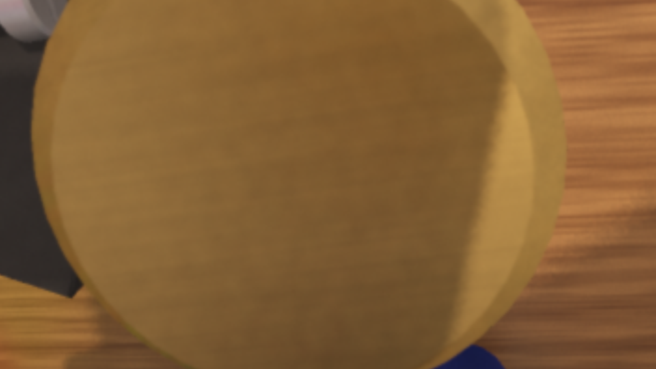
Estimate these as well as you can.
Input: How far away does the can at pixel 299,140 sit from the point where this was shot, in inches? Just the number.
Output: 2.1
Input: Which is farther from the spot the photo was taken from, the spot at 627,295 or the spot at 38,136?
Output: spot at 627,295
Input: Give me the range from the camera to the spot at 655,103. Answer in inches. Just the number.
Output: 7.1
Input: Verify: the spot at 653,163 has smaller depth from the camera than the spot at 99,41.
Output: No.
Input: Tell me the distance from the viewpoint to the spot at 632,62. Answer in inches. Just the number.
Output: 7.0
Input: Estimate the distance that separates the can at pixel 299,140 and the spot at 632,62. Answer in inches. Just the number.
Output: 6.3
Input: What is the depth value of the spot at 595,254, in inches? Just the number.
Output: 7.9
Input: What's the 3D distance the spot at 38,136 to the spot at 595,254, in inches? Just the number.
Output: 7.4
